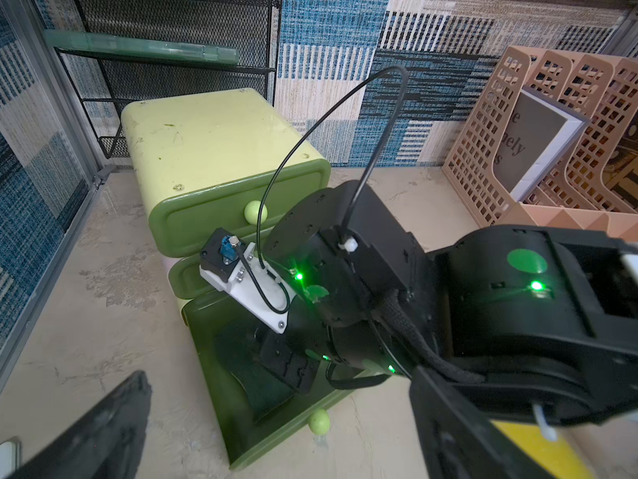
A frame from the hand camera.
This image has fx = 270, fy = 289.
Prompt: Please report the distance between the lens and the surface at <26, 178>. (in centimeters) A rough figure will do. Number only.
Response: 39

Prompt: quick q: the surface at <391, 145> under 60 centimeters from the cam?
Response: no

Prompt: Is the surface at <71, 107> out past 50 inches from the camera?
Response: no

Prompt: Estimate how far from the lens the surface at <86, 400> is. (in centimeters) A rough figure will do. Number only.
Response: 29

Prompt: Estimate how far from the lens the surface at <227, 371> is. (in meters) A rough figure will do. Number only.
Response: 0.34

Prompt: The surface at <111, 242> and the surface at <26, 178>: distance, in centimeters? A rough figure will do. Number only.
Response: 16

